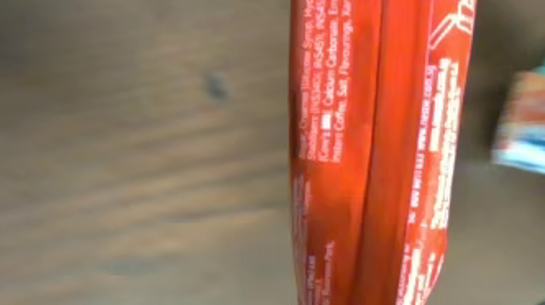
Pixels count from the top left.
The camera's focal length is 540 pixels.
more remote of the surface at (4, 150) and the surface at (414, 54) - The surface at (4, 150)
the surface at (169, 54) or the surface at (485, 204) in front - The surface at (169, 54)
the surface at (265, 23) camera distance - 0.35m
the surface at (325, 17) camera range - 0.08m
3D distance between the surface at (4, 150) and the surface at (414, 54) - 0.26m
